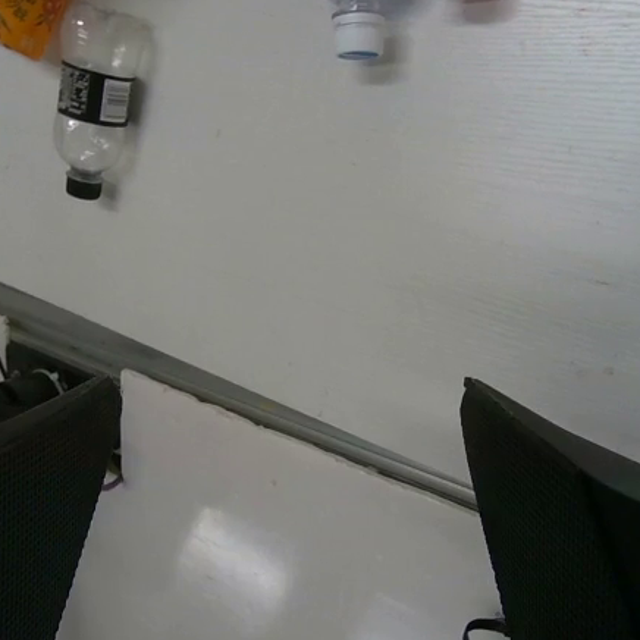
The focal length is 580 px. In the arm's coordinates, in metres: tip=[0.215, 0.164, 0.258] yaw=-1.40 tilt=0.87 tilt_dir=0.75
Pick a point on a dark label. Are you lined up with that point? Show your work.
Dark label: pixel (93, 97)
Going straight down, the gripper lands at: (519, 286)
Offset right in the image ≈ -0.327 m
Offset up in the image ≈ 0.130 m
Image right, in the arm's axes = (cos(yaw), sin(yaw)) = (cos(-1.40), sin(-1.40)) = (0.170, -0.985)
Image up, in the arm's axes = (-sin(yaw), cos(yaw)) = (0.985, 0.170)
Move = offset right × image right + offset up × image up = -0.327 × (0.170, -0.985) + 0.130 × (0.985, 0.170) = (0.072, 0.344) m
Goal = tip + move = (0.215, 0.164) + (0.072, 0.344) = (0.287, 0.508) m
Distance to move = √(0.072² + 0.344²) = 0.351 m
Lined up (within 0.02 m)? 0.351 ≥ 0.02, so no
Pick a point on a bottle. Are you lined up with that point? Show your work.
Bottle: pixel (102, 41)
Going straight down, the gripper lands at: (519, 286)
Offset right in the image ≈ -0.312 m
Offset up in the image ≈ 0.170 m
Image right, in the arm's axes = (cos(yaw), sin(yaw)) = (cos(-1.40), sin(-1.40)) = (0.170, -0.985)
Image up, in the arm's axes = (-sin(yaw), cos(yaw)) = (0.985, 0.170)
Move = offset right × image right + offset up × image up = -0.312 × (0.170, -0.985) + 0.170 × (0.985, 0.170) = (0.114, 0.336) m
Goal = tip + move = (0.215, 0.164) + (0.114, 0.336) = (0.329, 0.500) m
Distance to move = √(0.114² + 0.336²) = 0.355 m
Lined up (within 0.02 m)? 0.355 ≥ 0.02, so no
